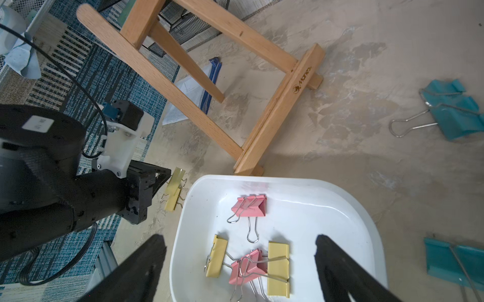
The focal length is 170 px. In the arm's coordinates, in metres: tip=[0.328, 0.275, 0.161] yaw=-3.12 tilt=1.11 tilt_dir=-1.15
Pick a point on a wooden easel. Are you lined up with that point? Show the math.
Wooden easel: at (142, 25)
Spot straight below the gripper: (318, 248)
Error right in the image ~ -0.078 m
Error up in the image ~ 0.195 m
Image right, in the arm's axes = (cos(yaw), sin(yaw)) = (cos(-3.12), sin(-3.12)) = (-1.000, -0.022)
Image up, in the arm's axes = (-sin(yaw), cos(yaw)) = (0.022, -1.000)
Move = error right * image right + error up * image up = -0.078 * (-1.000, -0.022) + 0.195 * (0.022, -1.000) = (0.082, -0.193) m
Goal = tip + move = (0.328, 0.275) + (0.082, -0.193) = (0.410, 0.082) m
Length of the move = sqrt(0.082**2 + (-0.193)**2) = 0.210 m
Lined up (within 0.02 m)? 0.210 >= 0.02, so no
